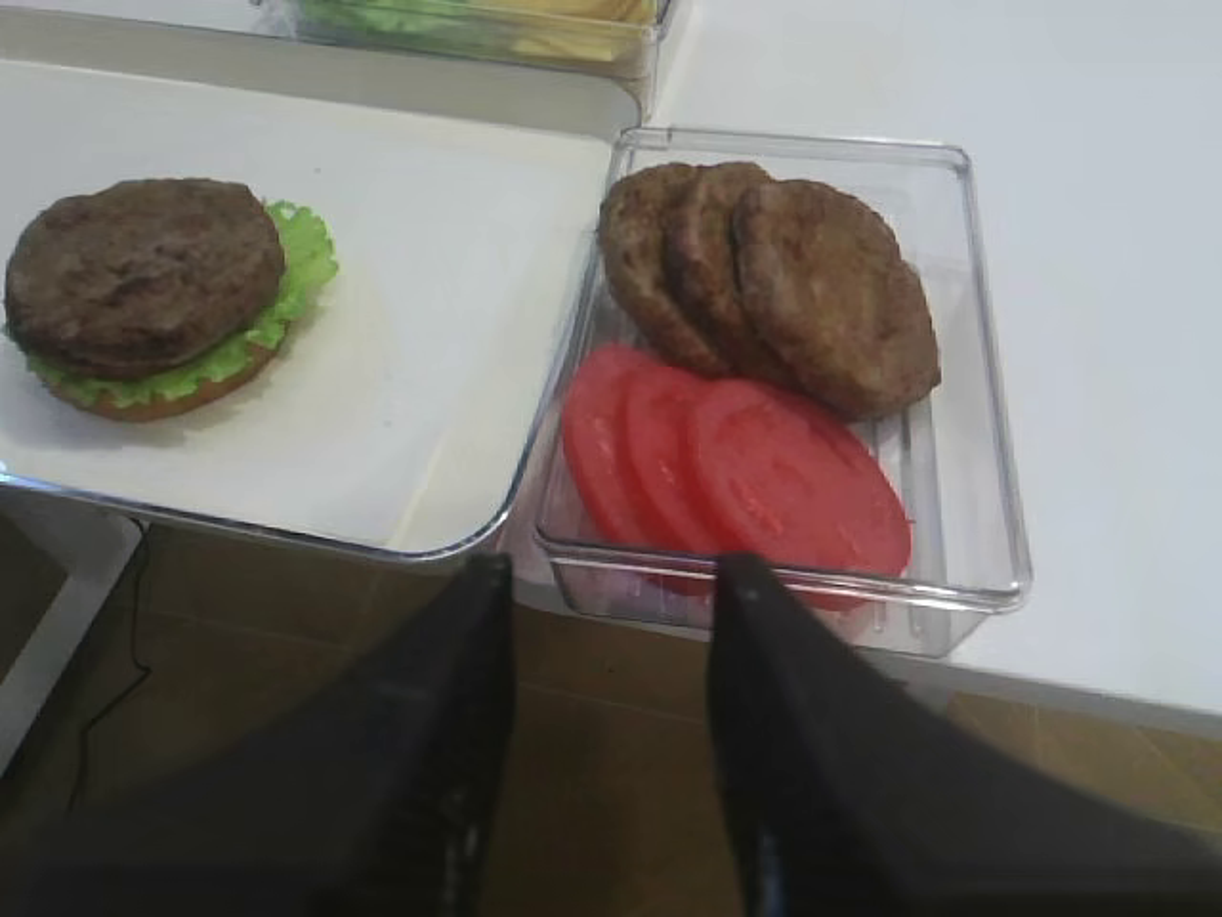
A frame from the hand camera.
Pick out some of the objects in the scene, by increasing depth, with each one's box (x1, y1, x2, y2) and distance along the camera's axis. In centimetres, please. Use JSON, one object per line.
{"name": "red tomato slice", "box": [561, 344, 655, 546], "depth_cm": 27.4}
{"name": "red tomato slice", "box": [689, 380, 911, 575], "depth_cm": 28.6}
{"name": "red tomato slice", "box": [624, 365, 726, 554], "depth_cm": 28.9}
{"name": "brown burger patty", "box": [664, 162, 796, 388], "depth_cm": 30.4}
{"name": "brown burger patty", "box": [598, 164, 731, 376], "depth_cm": 31.3}
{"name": "brown burger patty", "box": [733, 181, 941, 418], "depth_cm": 31.6}
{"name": "brown burger patty", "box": [4, 180, 284, 380], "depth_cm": 32.1}
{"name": "clear plastic container", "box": [537, 128, 1033, 655], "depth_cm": 32.3}
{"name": "green lettuce leaf", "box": [27, 201, 338, 407], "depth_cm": 36.0}
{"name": "white tray", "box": [0, 8, 638, 560], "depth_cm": 40.8}
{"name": "clear plastic container", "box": [263, 0, 685, 111], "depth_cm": 41.5}

